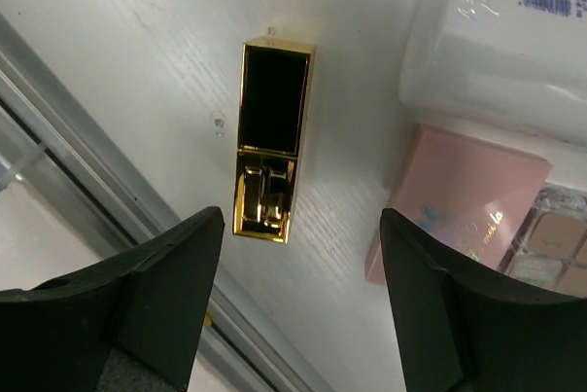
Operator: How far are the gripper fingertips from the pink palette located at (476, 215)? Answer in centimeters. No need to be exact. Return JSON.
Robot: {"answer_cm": 7}
